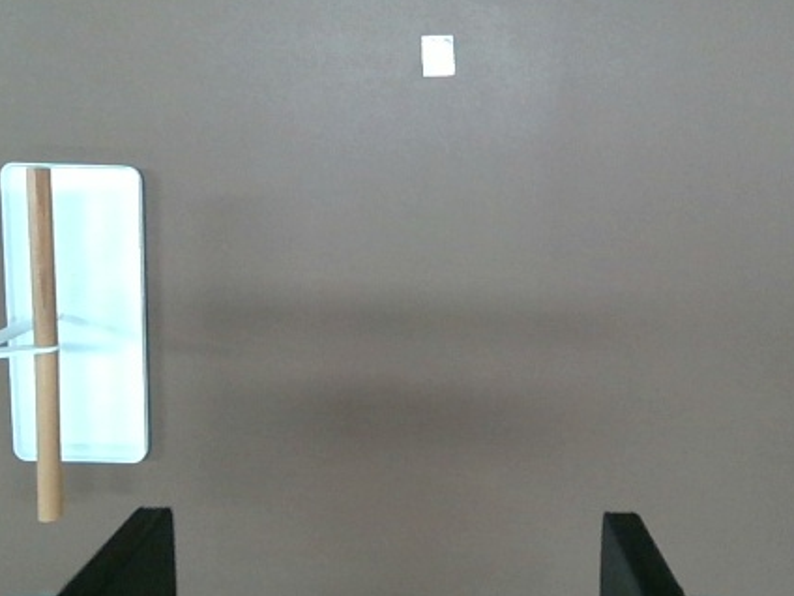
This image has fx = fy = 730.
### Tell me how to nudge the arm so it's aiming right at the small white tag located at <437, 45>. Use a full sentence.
Pointing the fingers straight at the small white tag located at <437, 45> calls for a shift of 0.4 inches to the right and 7.3 inches up.

